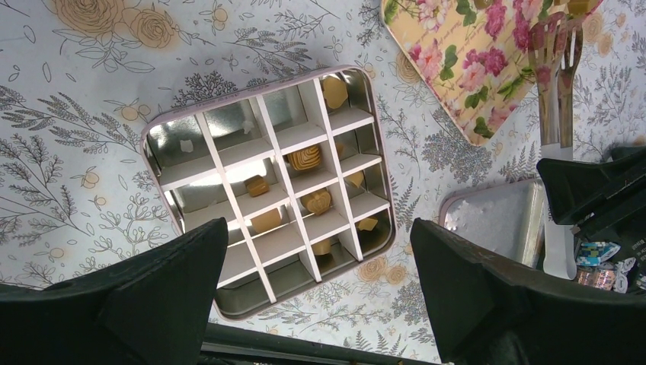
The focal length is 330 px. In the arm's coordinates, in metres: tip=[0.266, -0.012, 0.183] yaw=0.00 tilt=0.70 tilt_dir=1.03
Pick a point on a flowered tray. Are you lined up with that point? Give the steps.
Flowered tray: pixel (463, 42)
Going straight down, the gripper lands at: (250, 159)
Error right in the image ~ 0.235 m
Error up in the image ~ 0.110 m
Image right, in the arm's axes = (cos(yaw), sin(yaw)) = (cos(0.00), sin(0.00)) = (1.000, 0.000)
Image up, in the arm's axes = (-sin(yaw), cos(yaw)) = (0.000, 1.000)
Move = error right * image right + error up * image up = 0.235 * (1.000, 0.000) + 0.110 * (0.000, 1.000) = (0.235, 0.110) m
New position = tip + move = (0.266, -0.012) + (0.235, 0.110) = (0.501, 0.098) m
Length of the move = sqrt(0.235**2 + 0.110**2) = 0.259 m
Lined up (within 0.02 m)? 0.259 >= 0.02, so no
